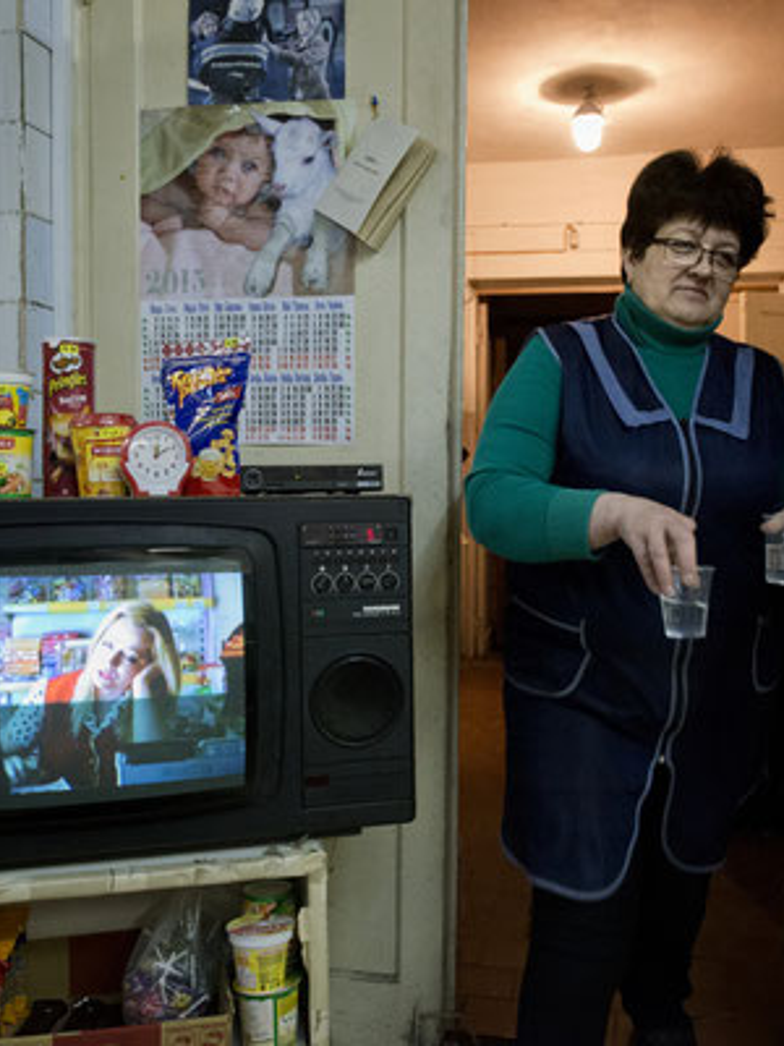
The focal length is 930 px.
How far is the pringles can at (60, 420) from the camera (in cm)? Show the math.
Edges: (67, 339), (67, 497)
Actual span ≈ 21.4 cm
Apparent span = 497 - 339 = 158 px
Distance = focal length × actual span / apparent span = 930 × 21.4 / 158 = 126.0 cm
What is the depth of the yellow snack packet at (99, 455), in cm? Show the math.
Edges: (103, 413), (103, 497)
Actual span ≈ 10.9 cm
Apparent span = 497 - 413 = 84 px
Distance = focal length × actual span / apparent span = 930 × 10.9 / 84 = 120.7 cm
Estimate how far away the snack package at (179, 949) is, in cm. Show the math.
Edges: (175, 892), (175, 1020)
Actual span ≈ 17.3 cm
Apparent span = 1020 - 892 = 128 px
Distance = focal length × actual span / apparent span = 930 × 17.3 / 128 = 125.7 cm
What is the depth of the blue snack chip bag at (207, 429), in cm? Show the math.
Edges: (206, 352), (206, 496)
Actual span ≈ 19.6 cm
Apparent span = 496 - 352 = 144 px
Distance = focal length × actual span / apparent span = 930 × 19.6 / 144 = 126.6 cm
